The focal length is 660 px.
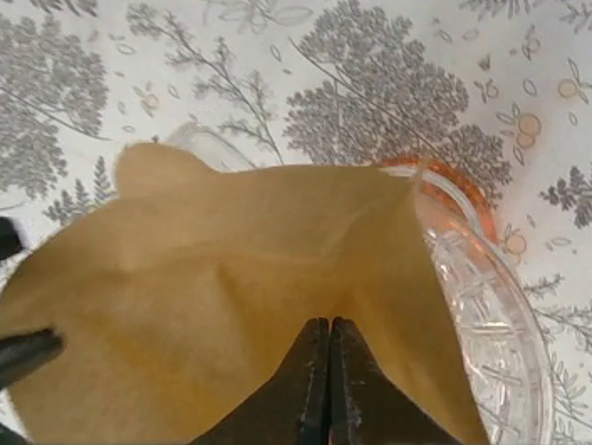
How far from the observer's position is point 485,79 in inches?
12.69

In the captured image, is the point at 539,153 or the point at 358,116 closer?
the point at 539,153

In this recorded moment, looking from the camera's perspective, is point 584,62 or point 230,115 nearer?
point 584,62

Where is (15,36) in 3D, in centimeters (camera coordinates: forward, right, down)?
(39.2, -16.1, -10.7)

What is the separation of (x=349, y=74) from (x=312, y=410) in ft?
0.890

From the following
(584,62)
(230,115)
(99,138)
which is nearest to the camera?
(584,62)

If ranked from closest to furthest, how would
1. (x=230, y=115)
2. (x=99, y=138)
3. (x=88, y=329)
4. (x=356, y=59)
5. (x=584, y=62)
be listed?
1. (x=88, y=329)
2. (x=584, y=62)
3. (x=356, y=59)
4. (x=230, y=115)
5. (x=99, y=138)

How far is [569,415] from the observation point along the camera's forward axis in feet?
1.099

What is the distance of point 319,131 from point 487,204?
0.312 feet

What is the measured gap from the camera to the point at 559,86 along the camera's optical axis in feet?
1.027

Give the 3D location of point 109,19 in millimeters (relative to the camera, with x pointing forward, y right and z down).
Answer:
(374, -102, -112)

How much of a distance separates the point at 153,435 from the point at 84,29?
290mm

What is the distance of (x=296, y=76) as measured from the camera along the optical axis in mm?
349

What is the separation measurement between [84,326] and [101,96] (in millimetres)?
263

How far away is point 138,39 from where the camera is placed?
371mm

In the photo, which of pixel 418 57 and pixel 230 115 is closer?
pixel 418 57

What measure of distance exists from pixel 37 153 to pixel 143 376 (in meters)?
0.288

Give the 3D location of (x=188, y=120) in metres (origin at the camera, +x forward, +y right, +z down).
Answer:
(0.370, -0.059, -0.056)

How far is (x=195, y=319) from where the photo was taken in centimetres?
15.0

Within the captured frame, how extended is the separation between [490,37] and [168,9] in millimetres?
171

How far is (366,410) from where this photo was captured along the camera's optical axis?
0.089 metres

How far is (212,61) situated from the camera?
361 mm

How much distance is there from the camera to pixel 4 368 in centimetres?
11.6
